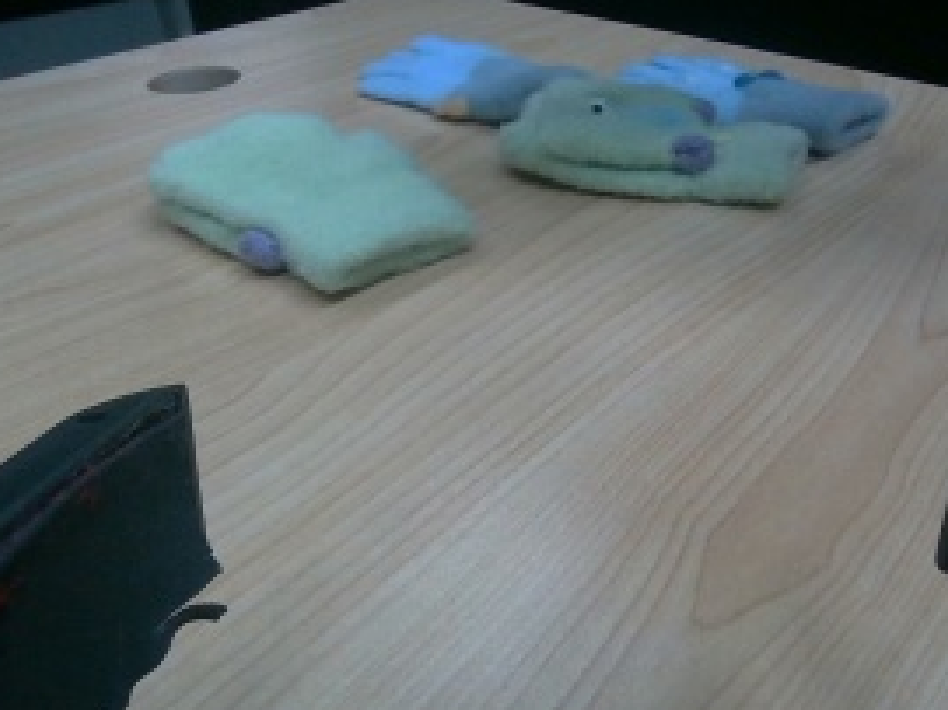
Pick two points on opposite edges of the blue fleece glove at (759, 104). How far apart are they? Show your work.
Physical size ≈ 12.9 cm
Endpoints: (620, 74), (876, 130)
Size in pixels = √((876 - 620)² + (130 - 74)²) = 262 px
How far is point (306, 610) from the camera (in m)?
0.150
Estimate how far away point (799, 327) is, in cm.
22.5
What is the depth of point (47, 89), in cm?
41.0
